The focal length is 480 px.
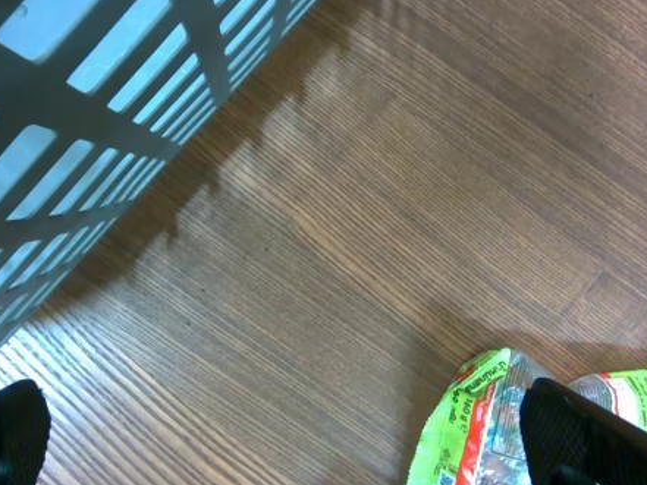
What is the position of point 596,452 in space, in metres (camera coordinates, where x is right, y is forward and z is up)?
(0.042, 0.077, -0.033)

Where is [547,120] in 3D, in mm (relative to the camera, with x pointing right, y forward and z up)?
(134, 294, 73)

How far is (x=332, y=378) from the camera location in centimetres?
29.0

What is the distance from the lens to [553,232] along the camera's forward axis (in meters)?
0.30

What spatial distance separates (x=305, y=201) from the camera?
0.934ft

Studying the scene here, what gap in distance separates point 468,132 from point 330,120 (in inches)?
3.25

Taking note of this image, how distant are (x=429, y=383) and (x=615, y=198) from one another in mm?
158

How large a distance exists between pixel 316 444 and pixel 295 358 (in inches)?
2.16

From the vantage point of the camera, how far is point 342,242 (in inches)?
11.31

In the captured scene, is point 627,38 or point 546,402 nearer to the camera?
point 546,402

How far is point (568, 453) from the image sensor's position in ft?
0.28

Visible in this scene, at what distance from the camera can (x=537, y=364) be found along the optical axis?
29.9 centimetres

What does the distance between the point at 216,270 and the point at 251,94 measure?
0.11m

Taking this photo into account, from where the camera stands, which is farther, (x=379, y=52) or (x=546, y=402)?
(x=379, y=52)

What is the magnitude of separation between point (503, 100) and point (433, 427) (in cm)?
19.7

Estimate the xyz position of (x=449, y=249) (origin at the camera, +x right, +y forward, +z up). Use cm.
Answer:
(7.5, 29.2, -0.4)

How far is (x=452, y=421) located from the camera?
271 mm

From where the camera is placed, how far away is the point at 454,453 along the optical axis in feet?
0.89

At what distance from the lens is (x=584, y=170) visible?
0.30 m

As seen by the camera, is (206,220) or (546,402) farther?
(206,220)

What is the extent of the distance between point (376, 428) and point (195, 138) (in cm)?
20.7
